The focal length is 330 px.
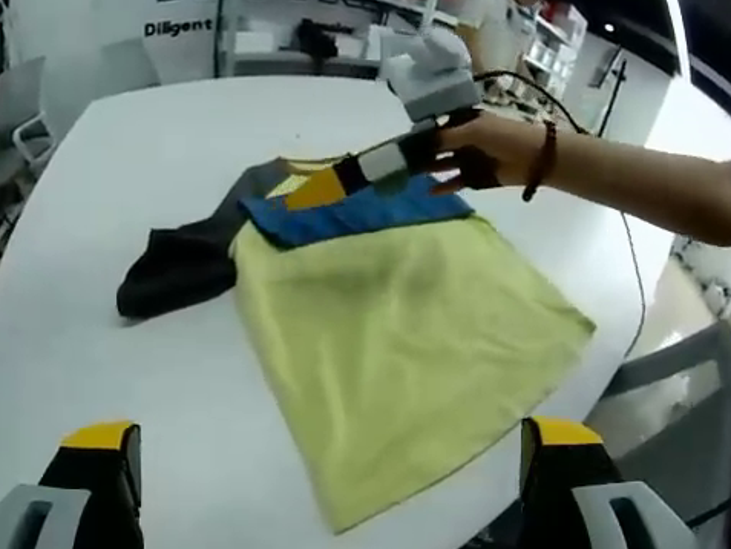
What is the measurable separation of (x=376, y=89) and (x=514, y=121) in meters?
0.923

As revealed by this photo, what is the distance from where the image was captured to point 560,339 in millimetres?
318

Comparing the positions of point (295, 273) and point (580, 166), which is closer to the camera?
point (580, 166)

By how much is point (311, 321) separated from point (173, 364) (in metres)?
0.117

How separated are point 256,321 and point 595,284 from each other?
0.491m

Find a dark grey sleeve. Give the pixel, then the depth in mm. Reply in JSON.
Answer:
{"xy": [178, 269], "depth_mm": 246}

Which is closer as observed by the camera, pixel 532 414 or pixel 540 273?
pixel 532 414

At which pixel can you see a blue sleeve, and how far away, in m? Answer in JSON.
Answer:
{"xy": [350, 216], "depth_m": 0.376}

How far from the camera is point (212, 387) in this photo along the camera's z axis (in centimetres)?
20.2

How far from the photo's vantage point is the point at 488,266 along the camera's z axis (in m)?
0.379

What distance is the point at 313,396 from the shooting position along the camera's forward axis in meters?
0.218

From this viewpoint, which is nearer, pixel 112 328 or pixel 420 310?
pixel 112 328

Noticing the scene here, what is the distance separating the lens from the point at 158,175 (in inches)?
14.75

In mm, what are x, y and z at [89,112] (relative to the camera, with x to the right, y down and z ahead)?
(-713, -441, 545)

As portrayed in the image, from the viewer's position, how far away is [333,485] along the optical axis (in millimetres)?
175

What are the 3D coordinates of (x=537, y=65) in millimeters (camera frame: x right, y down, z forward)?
(2210, -2576, 3015)

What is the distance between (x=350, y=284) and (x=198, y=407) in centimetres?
17.2

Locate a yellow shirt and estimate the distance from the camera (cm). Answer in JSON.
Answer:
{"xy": [408, 351], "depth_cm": 26.4}

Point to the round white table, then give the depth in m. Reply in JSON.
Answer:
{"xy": [111, 371], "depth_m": 0.182}

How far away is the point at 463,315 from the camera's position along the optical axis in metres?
0.310

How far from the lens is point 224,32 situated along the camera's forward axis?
5.570ft
